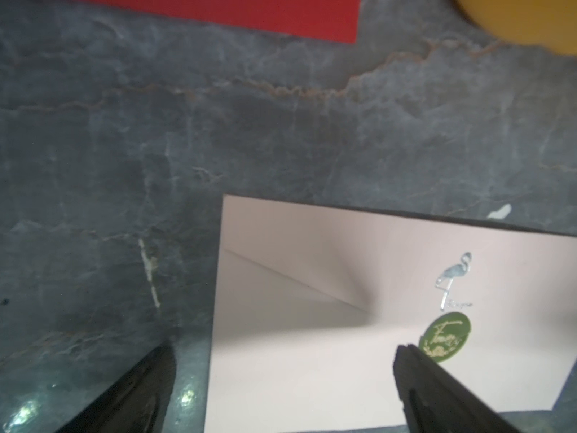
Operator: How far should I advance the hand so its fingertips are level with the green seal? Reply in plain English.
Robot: Approximately 2.3 cm.
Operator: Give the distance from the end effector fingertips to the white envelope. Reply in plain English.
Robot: Approximately 2.9 cm.
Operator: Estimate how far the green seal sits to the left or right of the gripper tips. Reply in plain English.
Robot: Roughly 8.4 cm to the right for the green seal.
